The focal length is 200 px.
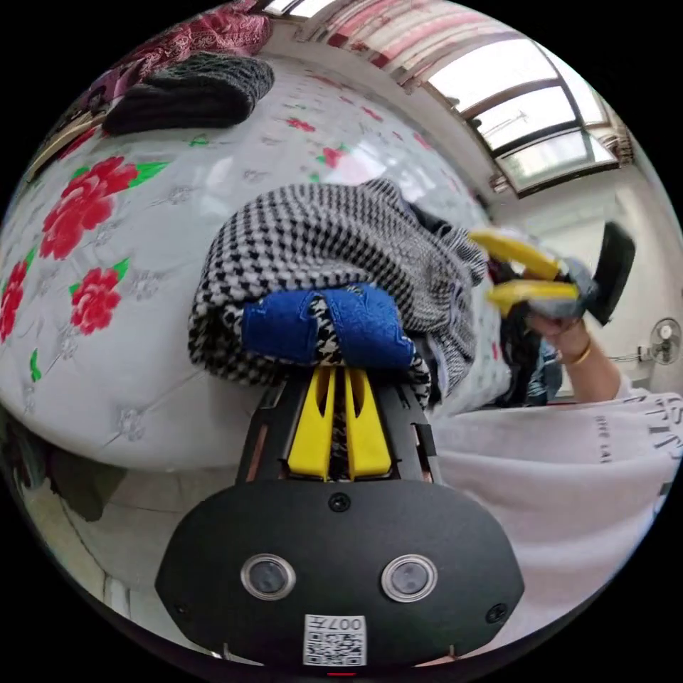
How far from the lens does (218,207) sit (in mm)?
215

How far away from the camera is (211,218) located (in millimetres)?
209

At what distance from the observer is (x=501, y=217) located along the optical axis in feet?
5.544

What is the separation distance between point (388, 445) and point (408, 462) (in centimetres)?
1.0

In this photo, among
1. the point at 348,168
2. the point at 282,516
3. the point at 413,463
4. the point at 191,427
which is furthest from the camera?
the point at 348,168

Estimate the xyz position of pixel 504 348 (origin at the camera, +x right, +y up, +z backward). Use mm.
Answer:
(836, -9, -869)

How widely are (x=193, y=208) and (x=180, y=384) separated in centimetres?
24.2

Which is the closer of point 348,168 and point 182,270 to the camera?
point 182,270

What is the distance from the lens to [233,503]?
42mm

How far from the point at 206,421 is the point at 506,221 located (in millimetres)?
3009

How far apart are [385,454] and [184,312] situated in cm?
24.4

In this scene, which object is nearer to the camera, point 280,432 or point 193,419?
point 280,432

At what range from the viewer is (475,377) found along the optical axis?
1.913ft

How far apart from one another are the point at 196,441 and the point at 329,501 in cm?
20.8

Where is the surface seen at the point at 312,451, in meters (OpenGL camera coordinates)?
(-0.012, -0.037, -0.065)

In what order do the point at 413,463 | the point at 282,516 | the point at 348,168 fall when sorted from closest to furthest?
1. the point at 282,516
2. the point at 413,463
3. the point at 348,168

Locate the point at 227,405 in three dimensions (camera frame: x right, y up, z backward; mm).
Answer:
(-135, -66, -197)

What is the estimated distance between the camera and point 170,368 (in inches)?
6.50

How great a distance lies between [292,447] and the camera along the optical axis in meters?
0.066

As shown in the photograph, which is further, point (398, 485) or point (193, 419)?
point (193, 419)

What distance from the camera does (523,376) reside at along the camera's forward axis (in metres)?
0.896

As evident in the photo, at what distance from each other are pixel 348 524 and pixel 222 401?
20.9 centimetres

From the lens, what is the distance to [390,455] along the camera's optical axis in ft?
0.214
